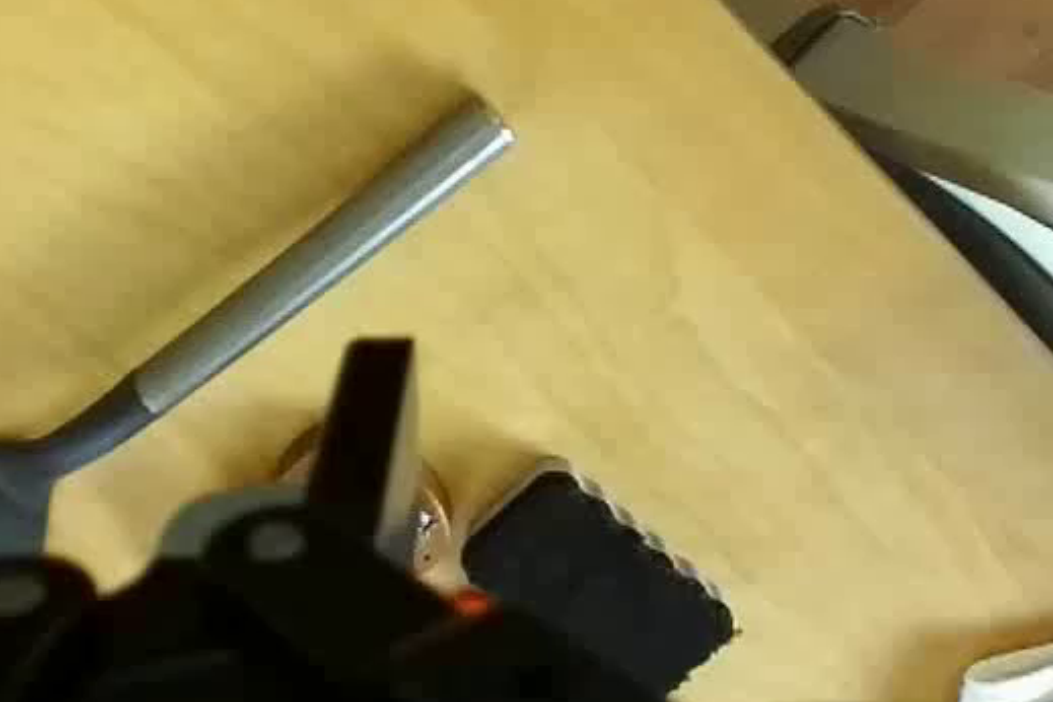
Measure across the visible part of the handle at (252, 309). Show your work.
Physical span ≈ 21.3 cm
Endpoints: (47, 471), (498, 116)
Span in the image = √((498 - 47)² + (471 - 116)²) = 574 px
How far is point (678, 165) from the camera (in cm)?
52.5
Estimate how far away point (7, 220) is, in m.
0.52
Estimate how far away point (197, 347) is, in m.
0.52
